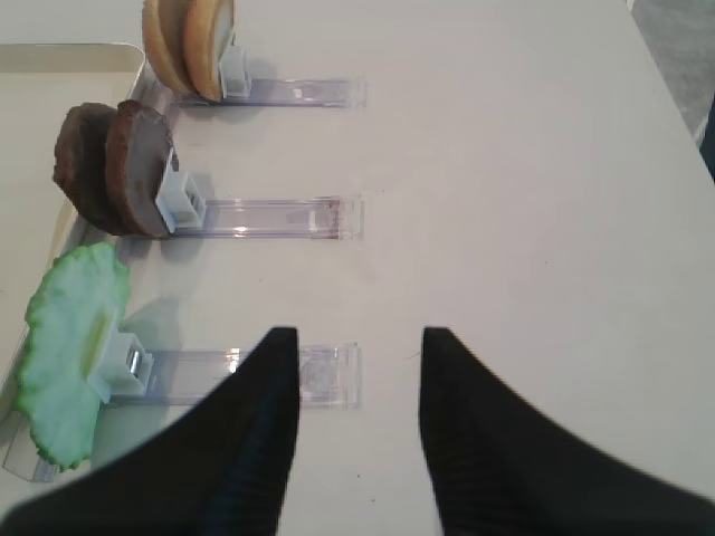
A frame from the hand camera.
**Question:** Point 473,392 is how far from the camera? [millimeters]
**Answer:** Roughly 89mm from the viewpoint.

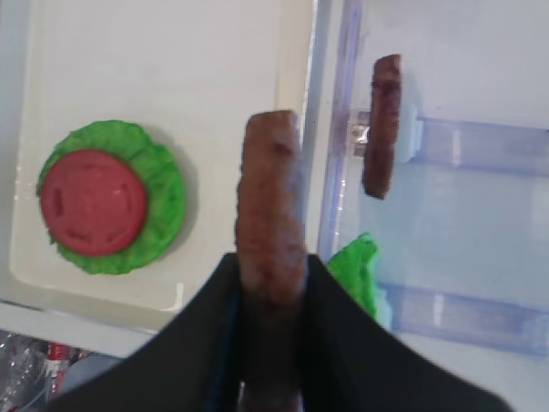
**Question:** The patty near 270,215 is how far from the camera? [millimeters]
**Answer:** Roughly 98mm from the viewpoint.

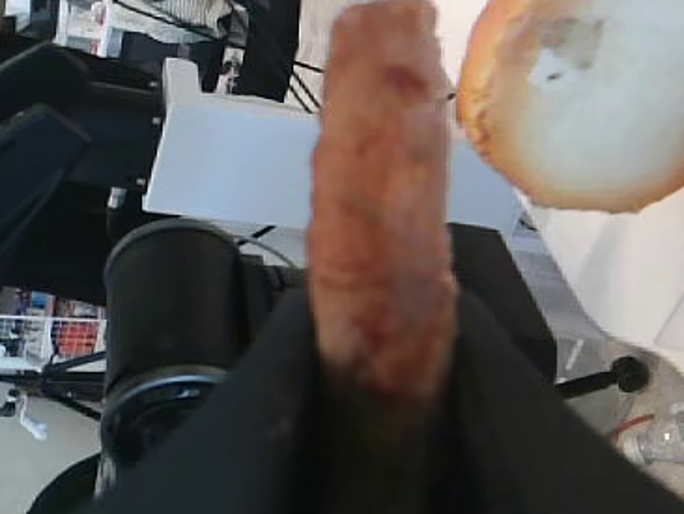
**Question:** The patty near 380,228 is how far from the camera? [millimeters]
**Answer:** Roughly 96mm from the viewpoint.

